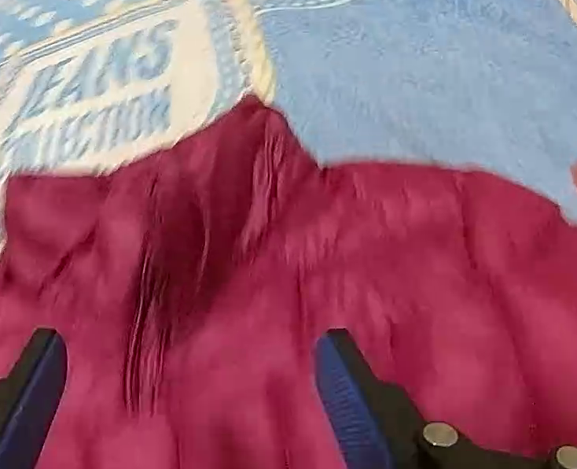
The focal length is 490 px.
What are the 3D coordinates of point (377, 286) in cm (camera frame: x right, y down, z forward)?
(3.8, 2.1, 19.9)

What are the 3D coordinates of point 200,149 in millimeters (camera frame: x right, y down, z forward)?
(-42, -41, 227)

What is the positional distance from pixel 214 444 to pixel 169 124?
0.693 feet

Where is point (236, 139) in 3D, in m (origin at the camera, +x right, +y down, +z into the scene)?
(-0.024, -0.045, 0.227)

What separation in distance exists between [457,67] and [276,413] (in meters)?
0.225

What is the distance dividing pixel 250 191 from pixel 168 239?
4.5 centimetres

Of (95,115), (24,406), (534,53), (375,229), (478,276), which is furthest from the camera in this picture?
(95,115)

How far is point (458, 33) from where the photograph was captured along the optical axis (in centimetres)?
29.4

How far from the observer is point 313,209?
22.7 cm

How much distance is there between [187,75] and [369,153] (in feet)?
0.523

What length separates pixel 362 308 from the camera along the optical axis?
197mm

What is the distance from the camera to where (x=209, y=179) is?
0.710 feet

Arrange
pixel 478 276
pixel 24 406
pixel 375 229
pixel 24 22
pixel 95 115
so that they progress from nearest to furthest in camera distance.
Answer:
pixel 24 406 → pixel 478 276 → pixel 375 229 → pixel 95 115 → pixel 24 22

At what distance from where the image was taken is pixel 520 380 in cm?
16.0

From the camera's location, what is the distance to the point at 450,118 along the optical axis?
0.848 feet

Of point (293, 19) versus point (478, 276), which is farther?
point (293, 19)

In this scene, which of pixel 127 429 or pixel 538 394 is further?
pixel 127 429

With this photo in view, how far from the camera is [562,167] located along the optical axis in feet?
0.736

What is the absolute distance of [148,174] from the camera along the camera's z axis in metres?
0.235

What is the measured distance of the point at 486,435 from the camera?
6.07 inches

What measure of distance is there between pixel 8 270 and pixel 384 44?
0.909 feet

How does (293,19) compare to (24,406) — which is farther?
(293,19)
